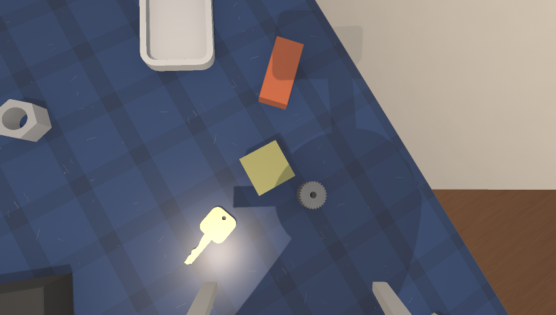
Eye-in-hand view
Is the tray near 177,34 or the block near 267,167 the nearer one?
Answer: It's the block.
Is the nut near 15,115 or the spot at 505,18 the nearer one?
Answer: It's the nut near 15,115.
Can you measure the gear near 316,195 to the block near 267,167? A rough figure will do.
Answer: Best guess: 0.06 m.
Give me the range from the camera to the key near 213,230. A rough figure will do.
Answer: I'd estimate 0.24 m.
